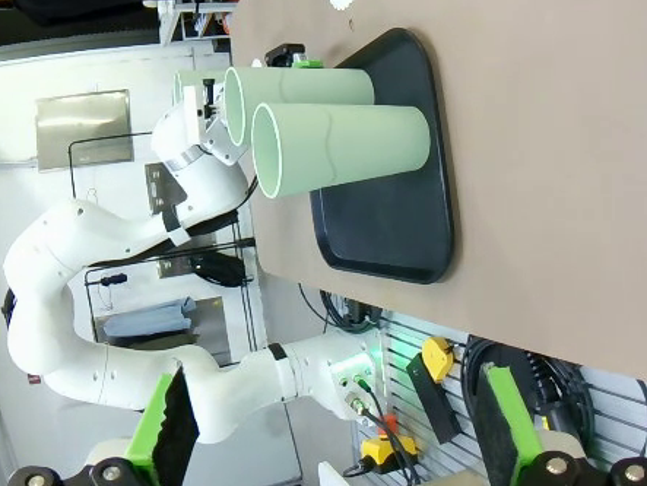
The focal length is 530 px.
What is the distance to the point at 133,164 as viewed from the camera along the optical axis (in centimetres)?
403.6

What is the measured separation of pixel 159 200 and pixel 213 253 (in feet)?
2.009

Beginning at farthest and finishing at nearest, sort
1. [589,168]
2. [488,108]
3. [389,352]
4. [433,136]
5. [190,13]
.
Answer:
1. [190,13]
2. [389,352]
3. [433,136]
4. [488,108]
5. [589,168]

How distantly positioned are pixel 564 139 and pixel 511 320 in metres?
0.164

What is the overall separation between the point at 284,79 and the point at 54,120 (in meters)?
3.964

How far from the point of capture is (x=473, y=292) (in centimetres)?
47.8

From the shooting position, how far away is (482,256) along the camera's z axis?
1.504 feet

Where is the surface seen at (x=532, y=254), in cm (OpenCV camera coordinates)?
(16.5, 1.0, 39.8)

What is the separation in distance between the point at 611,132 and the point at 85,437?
4614 millimetres

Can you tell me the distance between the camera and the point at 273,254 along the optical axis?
1061 millimetres

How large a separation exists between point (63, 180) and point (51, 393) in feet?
5.745

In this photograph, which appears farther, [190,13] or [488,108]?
[190,13]

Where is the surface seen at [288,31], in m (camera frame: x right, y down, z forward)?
(-0.057, -0.343, 0.814)

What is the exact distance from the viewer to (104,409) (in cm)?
402.1

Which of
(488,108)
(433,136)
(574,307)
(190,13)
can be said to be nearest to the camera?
(574,307)

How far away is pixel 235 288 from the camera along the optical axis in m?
4.284

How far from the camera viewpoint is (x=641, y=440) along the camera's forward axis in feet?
1.499

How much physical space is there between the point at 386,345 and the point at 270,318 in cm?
347.8

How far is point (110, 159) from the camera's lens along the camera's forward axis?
3.972 m

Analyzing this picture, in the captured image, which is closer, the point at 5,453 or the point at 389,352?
the point at 389,352

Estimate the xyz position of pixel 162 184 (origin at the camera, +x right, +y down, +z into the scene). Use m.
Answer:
(-1.289, -0.465, 4.105)

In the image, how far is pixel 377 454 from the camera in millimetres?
918

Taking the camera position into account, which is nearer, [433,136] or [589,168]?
[589,168]
